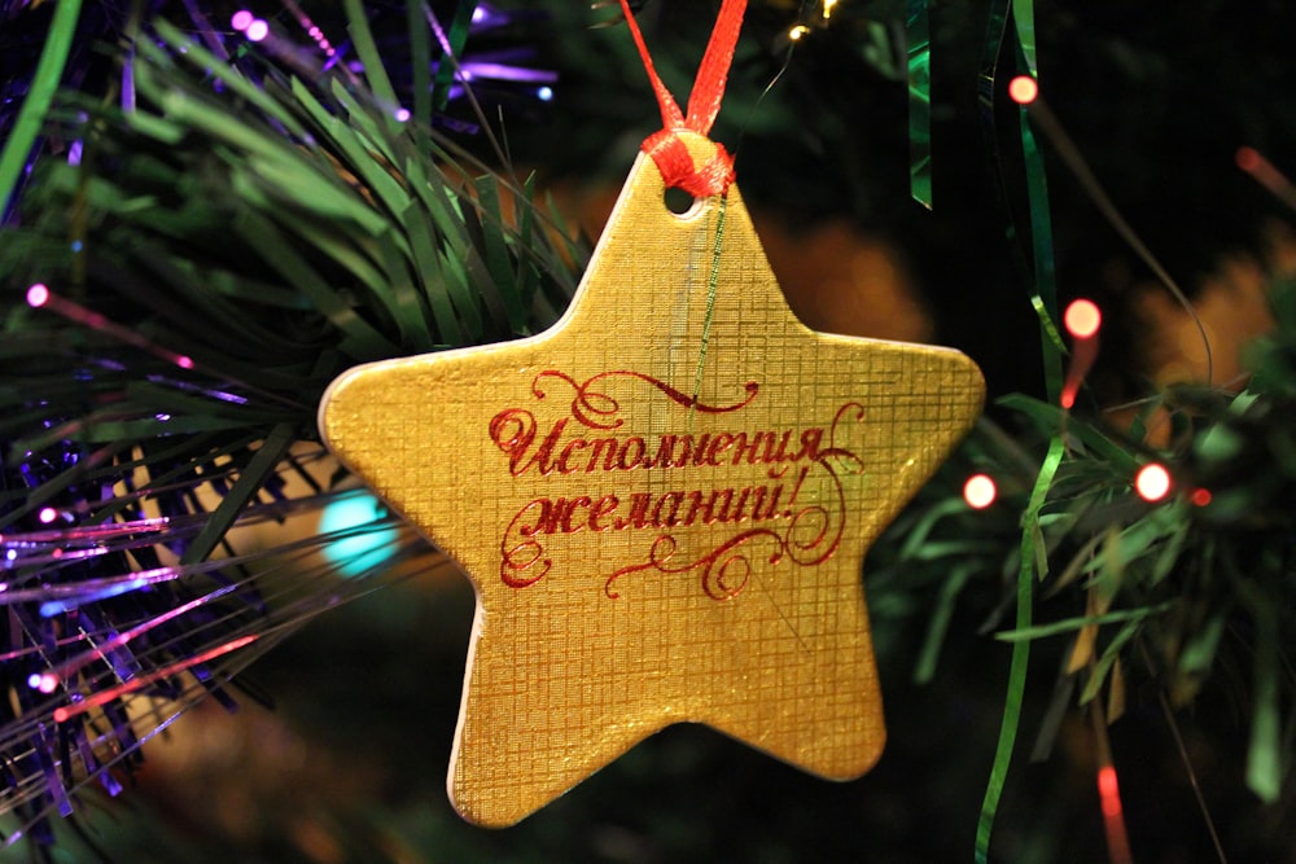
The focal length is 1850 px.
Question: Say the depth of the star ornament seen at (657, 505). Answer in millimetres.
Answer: 226 millimetres.

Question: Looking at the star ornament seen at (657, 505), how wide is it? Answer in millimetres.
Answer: 73 millimetres.

